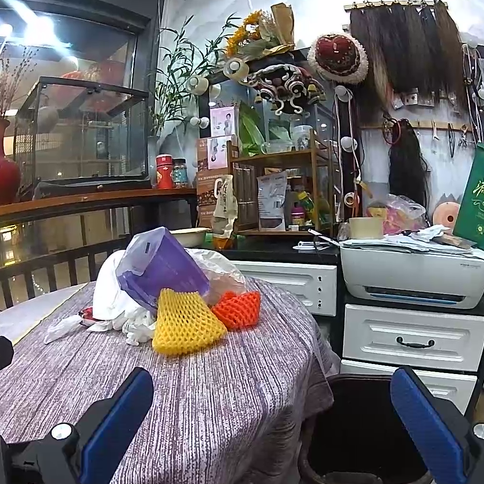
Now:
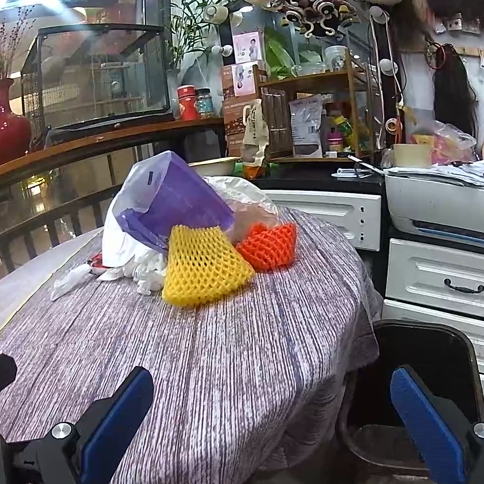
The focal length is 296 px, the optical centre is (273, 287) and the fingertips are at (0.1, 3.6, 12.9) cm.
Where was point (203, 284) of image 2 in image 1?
[186, 337]
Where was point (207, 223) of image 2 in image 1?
[188, 288]
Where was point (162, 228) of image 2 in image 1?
[153, 290]
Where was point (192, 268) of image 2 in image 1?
[177, 324]
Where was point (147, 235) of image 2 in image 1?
[141, 294]
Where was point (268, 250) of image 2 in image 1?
[237, 313]
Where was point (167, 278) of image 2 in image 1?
[157, 330]
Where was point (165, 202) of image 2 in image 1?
[157, 268]
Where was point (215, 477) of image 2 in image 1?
[202, 476]
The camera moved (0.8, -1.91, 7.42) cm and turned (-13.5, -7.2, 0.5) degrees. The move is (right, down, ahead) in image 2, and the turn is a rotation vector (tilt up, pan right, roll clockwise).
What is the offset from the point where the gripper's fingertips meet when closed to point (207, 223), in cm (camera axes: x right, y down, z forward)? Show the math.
In image 1: (188, 288)
Lens distortion: small
Corrected for the turn = (188, 288) rotated by (13.5, 7.2, -0.5) degrees = (225, 218)
Parallax in x = 225 - 207 = 18 px
Pixels from centre = 225 - 273 = -48 px
Depth = (focal length * move right - pixels from centre * move ahead) / parallax = (296 * 0.8 - (-48) * 7.42) / 18 = (236.8 - (-356.16)) / 18 = 592.96 / 18 = 32.9 cm
Right of the camera ≈ -7.6 cm
Down from the camera ≈ -7.4 cm
Offset = (right, down, depth) - fingertips = (-7.6, -7.4, 32.9) - (0.1, 3.6, 12.9) = (-7.7, -11.0, 20.0) cm
Between the fingers? no
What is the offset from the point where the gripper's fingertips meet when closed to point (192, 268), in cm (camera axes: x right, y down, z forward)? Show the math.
In image 1: (177, 324)
Lens distortion: too large to triangulate
Depth ≈ 29.3 cm
Right of the camera ≈ -8.2 cm
Down from the camera ≈ -2.0 cm
Offset = (right, down, depth) - fingertips = (-8.2, -2.0, 29.3) - (0.1, 3.6, 12.9) = (-8.3, -5.6, 16.4) cm
Between the fingers? no
